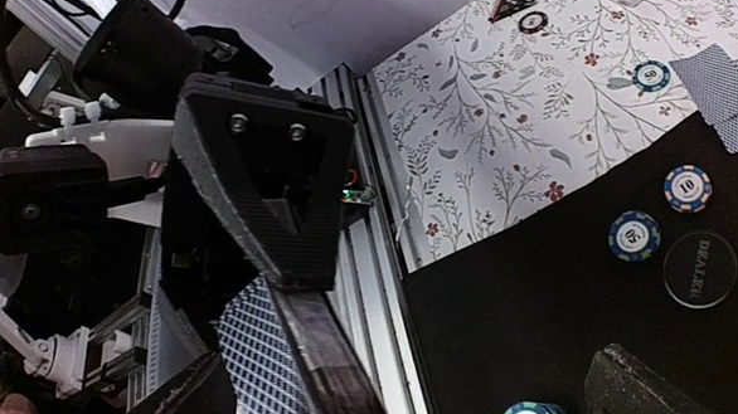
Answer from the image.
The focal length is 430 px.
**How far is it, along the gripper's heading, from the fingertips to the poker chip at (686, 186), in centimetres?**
19.6 cm

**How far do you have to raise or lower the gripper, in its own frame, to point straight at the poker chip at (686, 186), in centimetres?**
down by 5.9 cm

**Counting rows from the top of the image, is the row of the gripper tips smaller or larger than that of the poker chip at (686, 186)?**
larger

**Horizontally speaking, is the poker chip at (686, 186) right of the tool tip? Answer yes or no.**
yes

